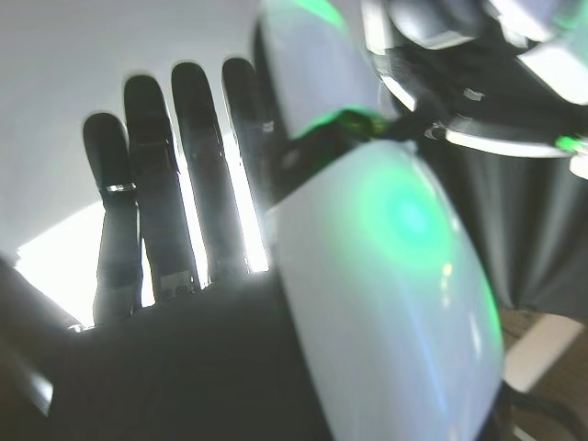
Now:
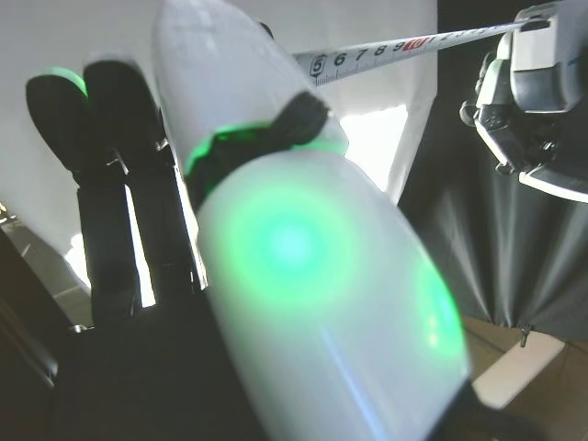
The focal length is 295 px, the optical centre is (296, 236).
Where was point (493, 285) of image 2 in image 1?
[488, 267]
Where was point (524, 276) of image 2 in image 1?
[517, 254]
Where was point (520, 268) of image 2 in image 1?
[513, 247]
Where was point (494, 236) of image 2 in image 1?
[481, 216]
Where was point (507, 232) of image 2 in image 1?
[494, 211]
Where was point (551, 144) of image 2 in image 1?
[472, 94]
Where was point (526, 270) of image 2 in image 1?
[519, 248]
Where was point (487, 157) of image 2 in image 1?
hidden
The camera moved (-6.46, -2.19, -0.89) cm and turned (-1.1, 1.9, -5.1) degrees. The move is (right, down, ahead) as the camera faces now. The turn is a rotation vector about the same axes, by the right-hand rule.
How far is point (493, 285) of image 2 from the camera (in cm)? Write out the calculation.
In image 1: (488, 267)
Lens distortion: too large to triangulate
Depth by eye ~ 73.9 cm
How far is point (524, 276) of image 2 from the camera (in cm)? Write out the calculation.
In image 1: (517, 254)
Lens distortion: too large to triangulate
Depth by eye ~ 68.7 cm
